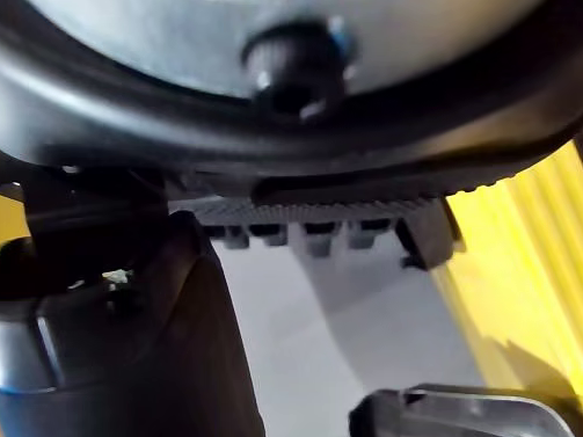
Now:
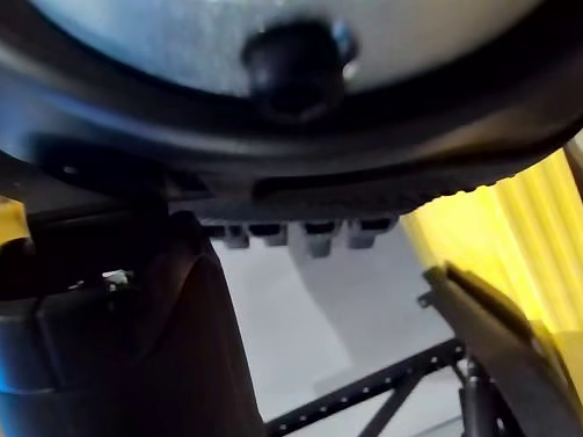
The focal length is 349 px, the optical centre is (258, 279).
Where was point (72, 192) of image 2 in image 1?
on the gripper
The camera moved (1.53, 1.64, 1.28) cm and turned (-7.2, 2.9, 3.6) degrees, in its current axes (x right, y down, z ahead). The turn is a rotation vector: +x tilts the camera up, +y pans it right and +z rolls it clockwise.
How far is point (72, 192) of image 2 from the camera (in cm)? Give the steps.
In image 1: it moves with the camera, so can't triangulate
Depth ≈ 6.4 cm
